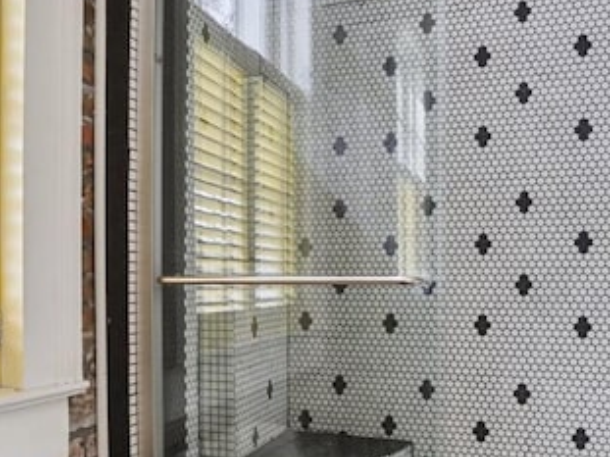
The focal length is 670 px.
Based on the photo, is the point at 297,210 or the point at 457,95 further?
the point at 457,95

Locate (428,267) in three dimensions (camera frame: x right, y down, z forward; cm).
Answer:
(31, 10, 171)

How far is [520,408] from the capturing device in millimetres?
2254

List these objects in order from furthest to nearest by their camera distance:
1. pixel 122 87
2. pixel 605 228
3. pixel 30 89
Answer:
pixel 605 228, pixel 122 87, pixel 30 89

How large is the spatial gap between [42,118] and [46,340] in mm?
469

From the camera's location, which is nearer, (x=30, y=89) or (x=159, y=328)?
(x=30, y=89)

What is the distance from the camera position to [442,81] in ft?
6.00

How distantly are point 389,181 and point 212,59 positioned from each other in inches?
22.9

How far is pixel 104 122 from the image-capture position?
5.44 feet

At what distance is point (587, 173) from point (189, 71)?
1331 mm

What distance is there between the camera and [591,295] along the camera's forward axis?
2.23 metres

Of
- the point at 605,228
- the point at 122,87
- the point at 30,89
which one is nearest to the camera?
the point at 30,89

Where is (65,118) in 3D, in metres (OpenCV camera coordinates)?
(-0.53, -0.24, 1.50)

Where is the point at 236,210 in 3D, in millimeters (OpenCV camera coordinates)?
(-186, -44, 1824)

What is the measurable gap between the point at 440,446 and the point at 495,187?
0.90 meters

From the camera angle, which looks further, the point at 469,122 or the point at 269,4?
the point at 469,122

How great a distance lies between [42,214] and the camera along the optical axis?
142cm

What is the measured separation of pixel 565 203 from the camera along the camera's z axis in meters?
2.27

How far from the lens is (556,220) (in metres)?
2.27

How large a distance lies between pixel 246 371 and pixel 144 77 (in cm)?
83

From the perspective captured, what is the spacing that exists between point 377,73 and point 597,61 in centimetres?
94

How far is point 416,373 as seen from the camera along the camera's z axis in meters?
1.75

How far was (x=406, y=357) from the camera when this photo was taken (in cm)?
175
